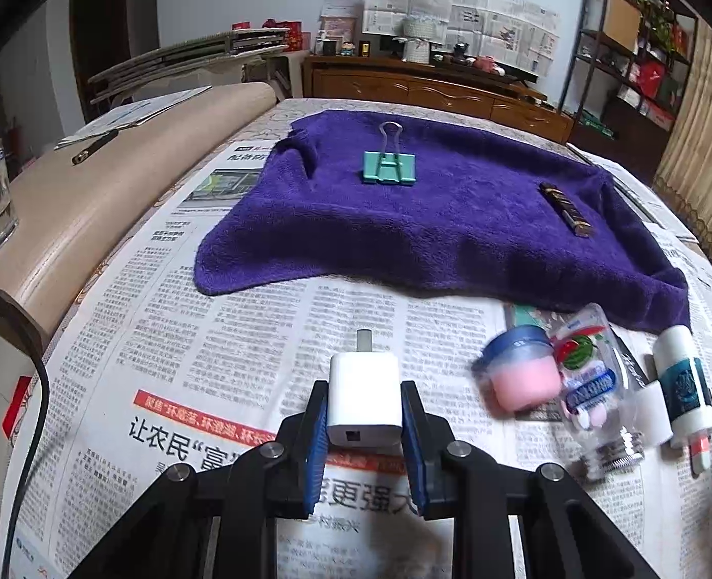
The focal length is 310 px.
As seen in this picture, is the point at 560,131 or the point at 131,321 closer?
the point at 131,321

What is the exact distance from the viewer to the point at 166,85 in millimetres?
978

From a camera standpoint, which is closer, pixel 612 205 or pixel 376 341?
pixel 376 341

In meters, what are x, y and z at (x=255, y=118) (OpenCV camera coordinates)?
(-0.152, -0.263, 0.409)

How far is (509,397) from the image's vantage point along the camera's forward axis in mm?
117

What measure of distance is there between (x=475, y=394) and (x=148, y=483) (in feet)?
0.499

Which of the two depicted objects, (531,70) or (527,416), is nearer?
(527,416)

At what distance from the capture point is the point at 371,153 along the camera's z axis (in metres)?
0.241

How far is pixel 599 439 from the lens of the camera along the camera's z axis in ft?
0.297

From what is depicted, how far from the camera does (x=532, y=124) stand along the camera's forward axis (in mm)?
1645

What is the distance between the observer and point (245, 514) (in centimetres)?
4.8

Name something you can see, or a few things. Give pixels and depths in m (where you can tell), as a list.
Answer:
- purple towel [444,217]
- white charger [365,399]: 0.097 m

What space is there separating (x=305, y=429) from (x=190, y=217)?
7.97 inches

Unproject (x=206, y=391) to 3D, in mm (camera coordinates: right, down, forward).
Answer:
(-68, 45, 125)

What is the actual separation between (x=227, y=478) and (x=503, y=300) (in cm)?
16.4

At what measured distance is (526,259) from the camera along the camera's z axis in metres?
0.149

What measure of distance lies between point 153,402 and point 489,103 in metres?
2.189

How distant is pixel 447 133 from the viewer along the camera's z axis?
0.293 m
